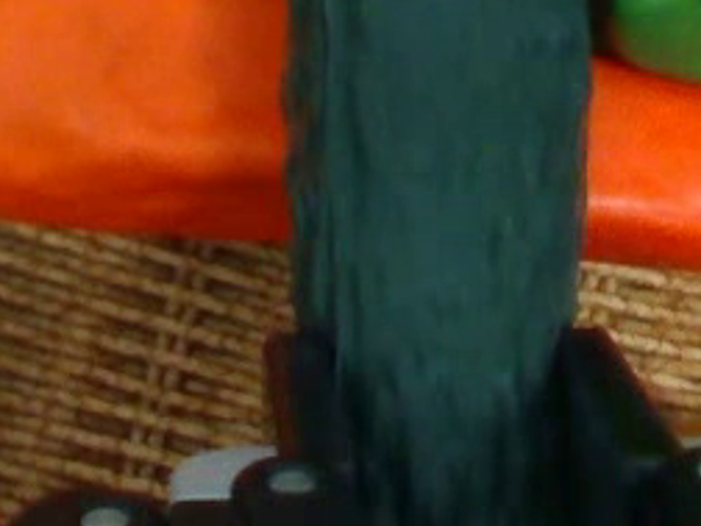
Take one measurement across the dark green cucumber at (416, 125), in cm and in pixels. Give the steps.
Actual span ≈ 3.3 cm
Opposite edges: (293, 125), (582, 125)
Span in pixels = 582 - 293 = 289 px
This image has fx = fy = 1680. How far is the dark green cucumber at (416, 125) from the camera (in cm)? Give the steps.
Distance = focal length × actual span / span in pixels = 1680 × 3.3 / 289 = 19.2 cm
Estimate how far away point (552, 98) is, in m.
0.19
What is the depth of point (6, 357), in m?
0.27
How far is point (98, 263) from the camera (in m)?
0.27
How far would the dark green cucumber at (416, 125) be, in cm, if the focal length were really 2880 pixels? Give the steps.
Distance = focal length × actual span / span in pixels = 2880 × 3.3 / 289 = 32.9 cm
